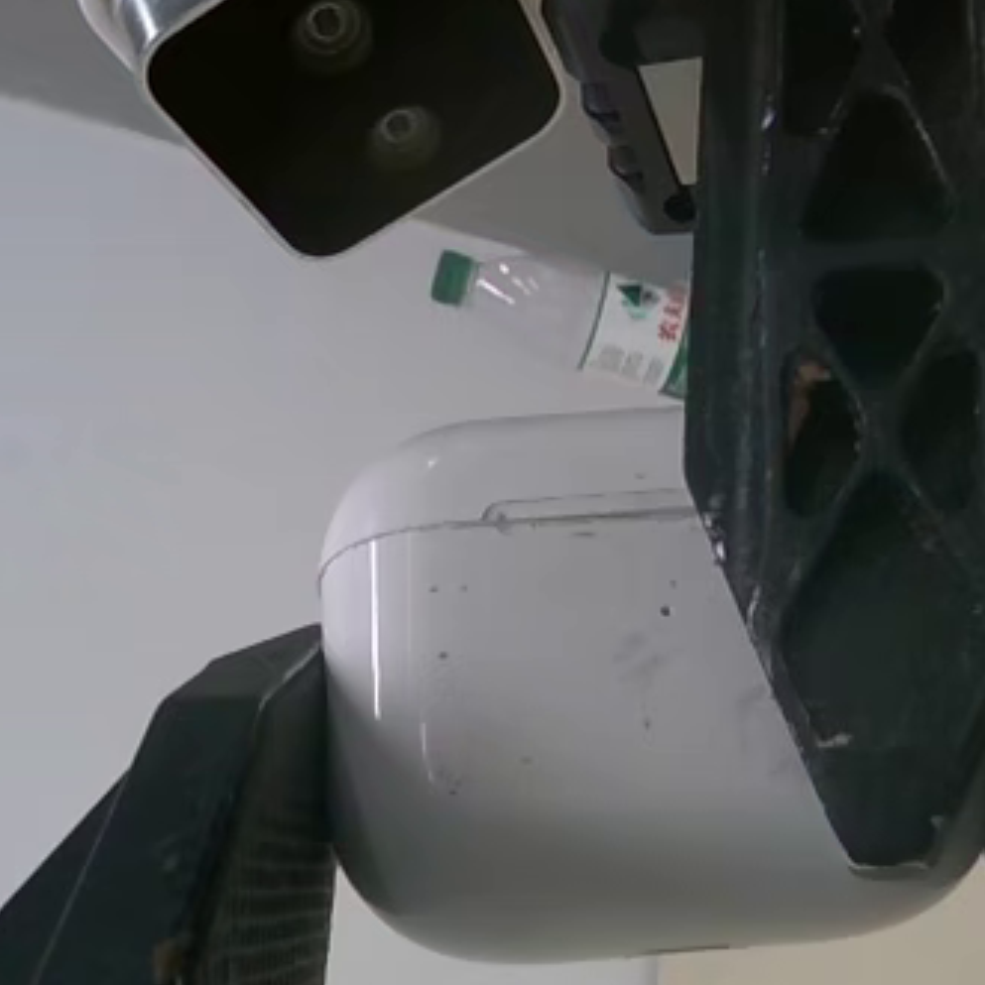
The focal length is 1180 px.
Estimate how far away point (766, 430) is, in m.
0.081
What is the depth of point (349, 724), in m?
0.088
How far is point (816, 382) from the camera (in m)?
0.081
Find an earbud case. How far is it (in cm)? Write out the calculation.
Pixel: (504, 703)
Edges: (629, 412), (672, 952)
Apparent size = sqrt((672 - 629)^2 + (952 - 412)^2) = 542 px
True size: about 4.2 cm
Distance = focal length * true size / apparent size = 1180 * 4.2 / 542 = 9.1 cm
